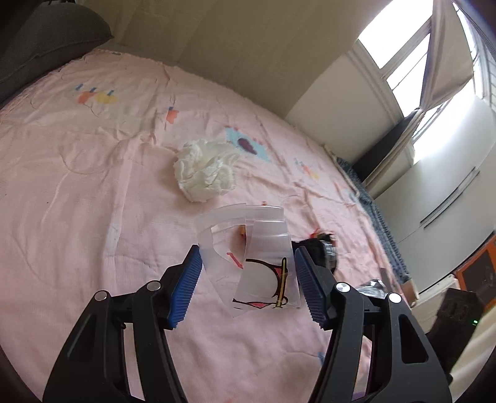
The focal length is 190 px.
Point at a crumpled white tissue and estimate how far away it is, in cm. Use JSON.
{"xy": [203, 170], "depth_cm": 21.5}
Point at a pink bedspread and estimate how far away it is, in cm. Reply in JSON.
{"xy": [93, 186], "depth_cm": 15.1}
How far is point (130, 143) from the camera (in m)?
0.213
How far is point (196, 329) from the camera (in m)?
0.133
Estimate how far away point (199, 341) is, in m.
0.127
